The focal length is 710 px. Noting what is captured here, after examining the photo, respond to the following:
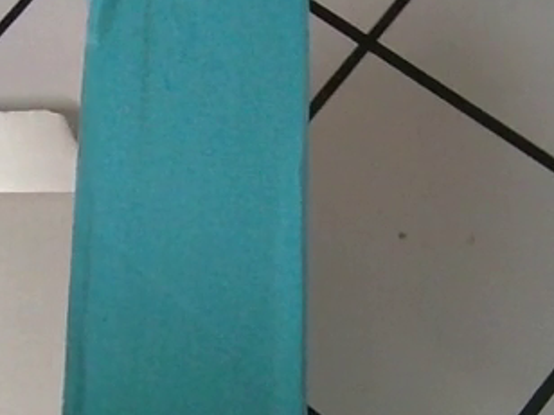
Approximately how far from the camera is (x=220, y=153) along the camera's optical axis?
0.077 m

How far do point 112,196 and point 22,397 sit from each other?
148 mm

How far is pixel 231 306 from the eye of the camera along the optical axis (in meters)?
0.073

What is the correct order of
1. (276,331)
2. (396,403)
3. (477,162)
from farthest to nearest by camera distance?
1. (477,162)
2. (396,403)
3. (276,331)

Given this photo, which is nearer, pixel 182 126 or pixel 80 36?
pixel 182 126

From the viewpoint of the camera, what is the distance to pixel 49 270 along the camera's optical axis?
0.208 m

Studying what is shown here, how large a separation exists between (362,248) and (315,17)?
76 millimetres

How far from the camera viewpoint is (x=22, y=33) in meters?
0.231

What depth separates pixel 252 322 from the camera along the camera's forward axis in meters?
0.073

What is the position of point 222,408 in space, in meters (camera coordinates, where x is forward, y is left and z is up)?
(0.070, 0.005, -0.020)

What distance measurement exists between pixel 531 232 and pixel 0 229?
0.157 m

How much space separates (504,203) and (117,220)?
0.542ft

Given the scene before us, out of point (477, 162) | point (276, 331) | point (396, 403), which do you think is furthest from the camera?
point (477, 162)

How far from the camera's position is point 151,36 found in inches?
3.09

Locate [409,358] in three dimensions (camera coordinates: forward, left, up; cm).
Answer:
(20.4, -3.6, -4.2)

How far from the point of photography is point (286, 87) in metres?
0.081

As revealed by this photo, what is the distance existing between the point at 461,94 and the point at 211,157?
164 mm

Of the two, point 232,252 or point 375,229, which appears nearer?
point 232,252

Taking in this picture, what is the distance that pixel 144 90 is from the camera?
3.02 inches

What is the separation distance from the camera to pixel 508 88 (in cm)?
22.7

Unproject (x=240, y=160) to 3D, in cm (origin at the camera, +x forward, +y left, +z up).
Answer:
(7.7, 0.4, 0.5)

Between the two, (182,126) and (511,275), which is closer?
(182,126)
